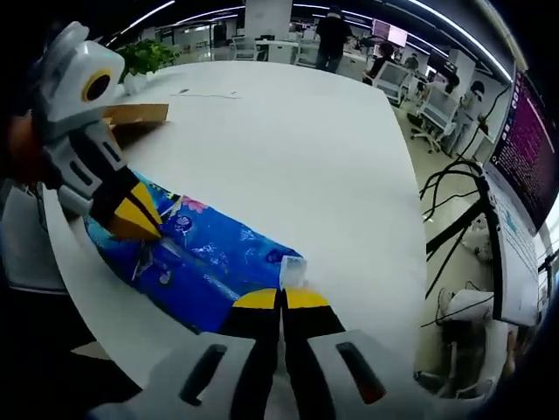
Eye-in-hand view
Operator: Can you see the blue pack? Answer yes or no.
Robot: yes
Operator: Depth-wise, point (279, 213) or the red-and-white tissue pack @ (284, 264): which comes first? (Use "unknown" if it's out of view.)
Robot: unknown
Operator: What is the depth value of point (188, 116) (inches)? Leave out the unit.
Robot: 14.1
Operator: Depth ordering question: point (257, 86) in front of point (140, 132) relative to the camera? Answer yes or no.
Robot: no
